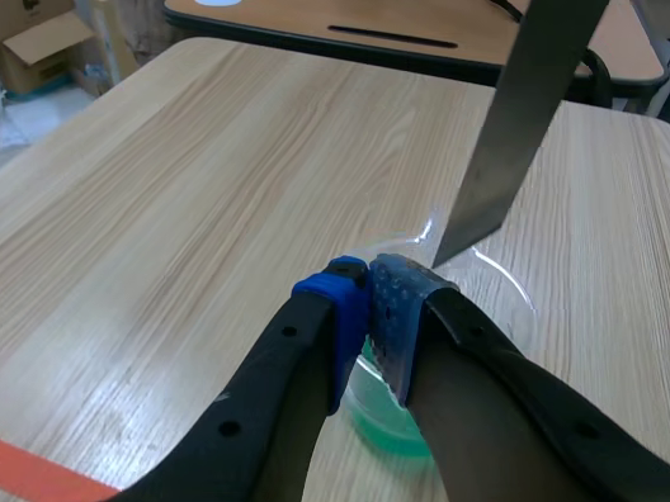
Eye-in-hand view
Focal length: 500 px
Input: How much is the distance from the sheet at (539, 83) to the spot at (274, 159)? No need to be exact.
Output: 0.34 meters
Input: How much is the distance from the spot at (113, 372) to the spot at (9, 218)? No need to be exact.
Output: 0.18 meters
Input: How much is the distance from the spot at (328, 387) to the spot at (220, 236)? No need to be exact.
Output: 0.29 meters
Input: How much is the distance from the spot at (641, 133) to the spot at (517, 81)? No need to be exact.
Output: 0.47 meters
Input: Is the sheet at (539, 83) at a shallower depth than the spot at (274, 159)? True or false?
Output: true
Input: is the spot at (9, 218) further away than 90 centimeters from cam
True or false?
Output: false
